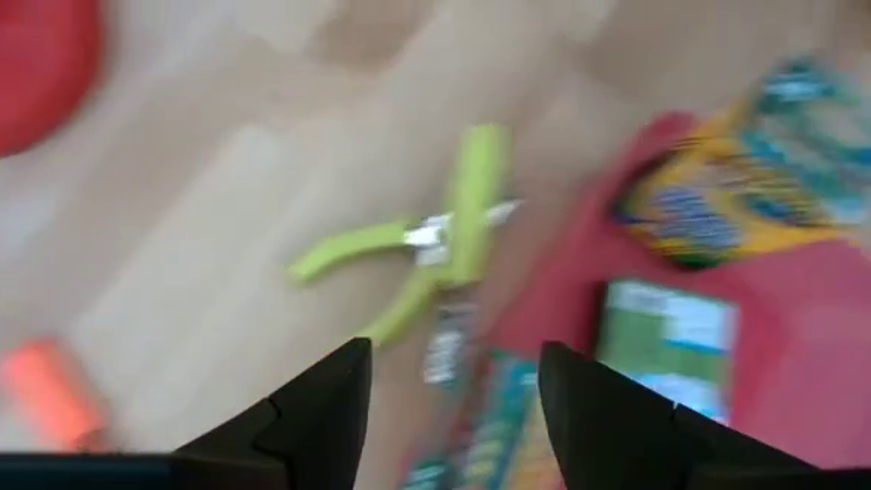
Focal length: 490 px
### Length of the straight line joining the yellow-green scissors at (449, 239) and the orange rectangular eraser printed TICONDEROGA at (41, 381), in centimetres?
21.2

### what is distance of the yellow-green scissors at (449, 239) to the camera
Measure in centimetres.
24.3

